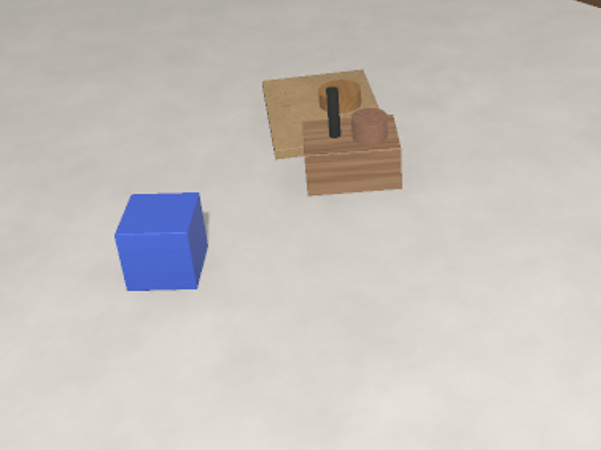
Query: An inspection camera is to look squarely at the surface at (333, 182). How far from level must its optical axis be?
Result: 0°.
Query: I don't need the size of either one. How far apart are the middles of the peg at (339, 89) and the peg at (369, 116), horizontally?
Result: 10.8 cm.
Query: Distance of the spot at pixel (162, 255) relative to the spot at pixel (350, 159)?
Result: 15.8 cm.
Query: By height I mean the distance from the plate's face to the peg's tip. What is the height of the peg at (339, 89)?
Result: 1.4 cm.
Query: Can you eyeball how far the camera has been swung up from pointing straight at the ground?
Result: 55°.
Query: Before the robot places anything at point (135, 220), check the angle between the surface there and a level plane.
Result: 0°.
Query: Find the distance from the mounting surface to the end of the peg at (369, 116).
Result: 1.7 cm.
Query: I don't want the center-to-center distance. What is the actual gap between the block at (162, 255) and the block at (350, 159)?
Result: 8.8 cm.
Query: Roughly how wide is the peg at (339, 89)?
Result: 3.7 cm.
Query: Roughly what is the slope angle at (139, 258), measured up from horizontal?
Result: 90°.
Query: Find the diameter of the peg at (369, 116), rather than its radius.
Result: 2.7 cm.
